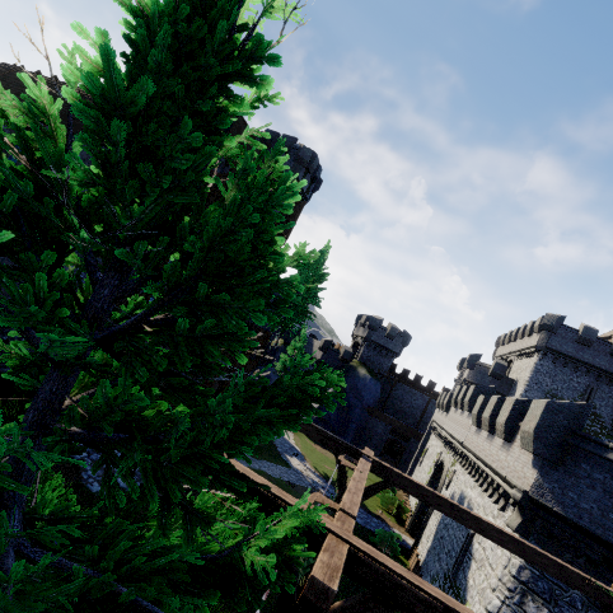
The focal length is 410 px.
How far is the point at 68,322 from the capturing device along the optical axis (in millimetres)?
2013

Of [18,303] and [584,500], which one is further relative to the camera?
[584,500]

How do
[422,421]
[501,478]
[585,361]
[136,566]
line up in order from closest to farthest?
[136,566], [501,478], [585,361], [422,421]

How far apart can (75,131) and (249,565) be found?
22.1 meters

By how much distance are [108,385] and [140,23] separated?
1807 mm

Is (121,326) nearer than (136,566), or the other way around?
(136,566)

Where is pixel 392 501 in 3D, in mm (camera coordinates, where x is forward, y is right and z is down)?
(35466, 7190, 16725)

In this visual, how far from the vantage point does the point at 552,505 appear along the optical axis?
1348 cm

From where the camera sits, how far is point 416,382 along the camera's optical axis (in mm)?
61528

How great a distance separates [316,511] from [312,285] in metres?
40.1

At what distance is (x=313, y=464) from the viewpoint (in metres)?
37.6

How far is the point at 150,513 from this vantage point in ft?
10.0

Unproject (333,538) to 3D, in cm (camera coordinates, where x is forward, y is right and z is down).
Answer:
(462, 29, 262)

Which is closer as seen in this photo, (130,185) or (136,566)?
(136,566)

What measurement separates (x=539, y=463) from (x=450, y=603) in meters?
11.9

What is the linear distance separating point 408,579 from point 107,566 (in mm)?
3983

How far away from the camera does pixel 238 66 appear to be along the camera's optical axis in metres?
2.32

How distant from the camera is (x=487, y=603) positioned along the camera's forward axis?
14.2 metres

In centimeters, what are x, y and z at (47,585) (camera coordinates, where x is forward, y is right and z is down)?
(114, -77, 83)

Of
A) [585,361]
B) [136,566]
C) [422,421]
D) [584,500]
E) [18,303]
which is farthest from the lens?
[422,421]

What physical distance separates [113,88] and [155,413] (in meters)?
1.79

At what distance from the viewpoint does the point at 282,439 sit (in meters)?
40.9

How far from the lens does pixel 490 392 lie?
27492 millimetres
